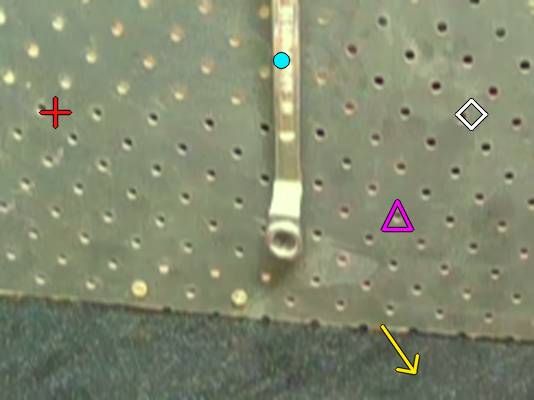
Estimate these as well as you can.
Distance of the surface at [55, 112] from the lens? Around 36.6 centimeters.
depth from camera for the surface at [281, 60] I'd say 32.6 centimeters.
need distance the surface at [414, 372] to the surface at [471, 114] That's roughly 12.9 centimeters.
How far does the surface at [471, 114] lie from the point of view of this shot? It's about 31.9 centimeters away.
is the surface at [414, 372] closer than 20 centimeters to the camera No
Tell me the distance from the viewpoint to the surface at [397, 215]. Close to 34.7 centimeters.
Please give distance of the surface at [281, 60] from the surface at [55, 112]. It's about 11.3 centimeters.
